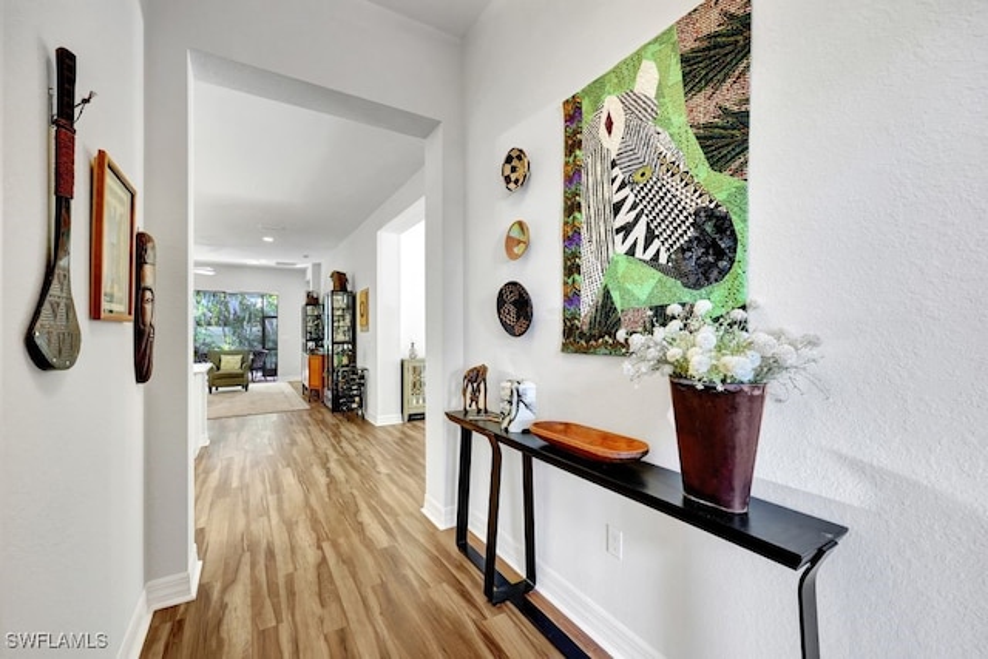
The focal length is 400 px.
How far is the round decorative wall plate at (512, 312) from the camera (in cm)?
204.1
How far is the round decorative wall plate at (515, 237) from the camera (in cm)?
202.7
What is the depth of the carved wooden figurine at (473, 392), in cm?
226.6
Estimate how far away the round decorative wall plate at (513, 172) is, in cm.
203.2
